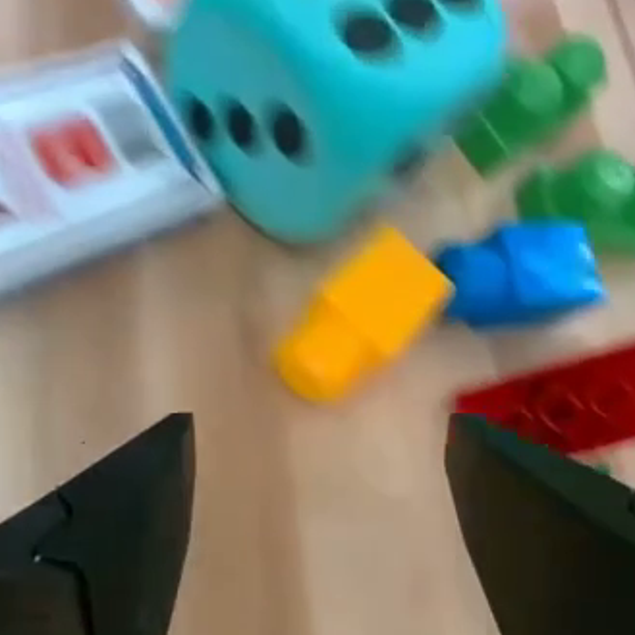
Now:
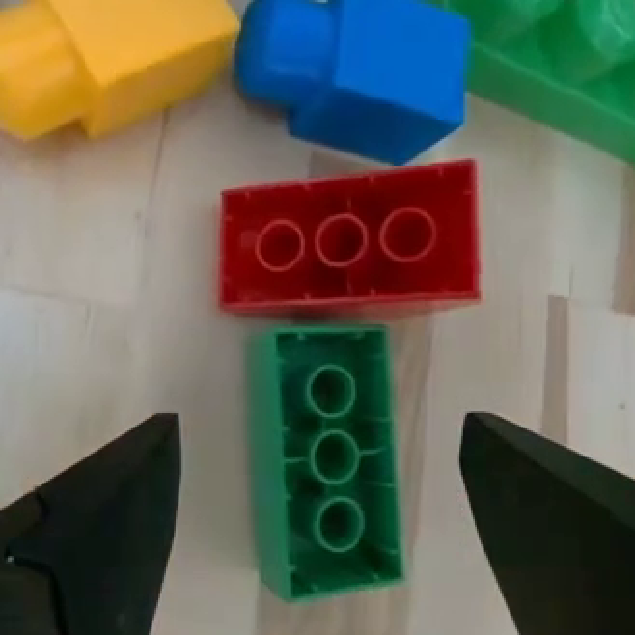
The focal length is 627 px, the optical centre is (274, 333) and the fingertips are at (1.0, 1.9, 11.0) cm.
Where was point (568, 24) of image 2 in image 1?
out of view
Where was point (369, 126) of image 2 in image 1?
[537, 316]
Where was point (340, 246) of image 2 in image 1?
[560, 415]
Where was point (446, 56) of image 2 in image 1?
[578, 256]
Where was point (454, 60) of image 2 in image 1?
[583, 257]
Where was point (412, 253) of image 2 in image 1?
[616, 409]
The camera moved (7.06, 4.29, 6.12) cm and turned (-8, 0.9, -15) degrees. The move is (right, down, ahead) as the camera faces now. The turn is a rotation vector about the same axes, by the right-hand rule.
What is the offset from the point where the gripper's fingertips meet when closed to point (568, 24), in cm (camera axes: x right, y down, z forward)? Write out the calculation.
Match in image 1: out of view, so can't triangulate
Depth by eye ≈ 18.1 cm
Right of the camera ≈ 8.6 cm
Down from the camera ≈ -9.1 cm
From the fingertips = (right, down, depth) - fingertips = (8.6, -9.1, 18.1) - (1.0, 1.9, 11.0) = (7.6, -11.0, 7.1) cm
Between the fingers? no
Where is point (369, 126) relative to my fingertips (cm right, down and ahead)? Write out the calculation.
Match in image 1: (537, 316)
Lens distortion: small
With the camera's turn undone = (537, 316) rotated by (8, -0.9, 15) degrees = (534, 297)
Shift in y = 297 - 126 = 171 px
Pixels from centre = 297 - 333 = -36 px
Depth = (focal length * move down - pixels from centre * move ahead) / shift = (627 * 4.29 - (-36) * 6.12) / 171 = (2689.83 - (-220.32)) / 171 = 2910.15 / 171 = 17.0 cm
Right of the camera = (x - centre x) * depth / focal length = (369 - 274) * 17.0 / 627 = 2.6 cm
Down from the camera = (y - centre y) * depth / focal length = (126 - 333) * 17.0 / 627 = -5.6 cm
From the fingertips = (right, down, depth) - fingertips = (2.6, -5.6, 17.0) - (1.0, 1.9, 11.0) = (1.6, -7.5, 6.0) cm
Between the fingers? no
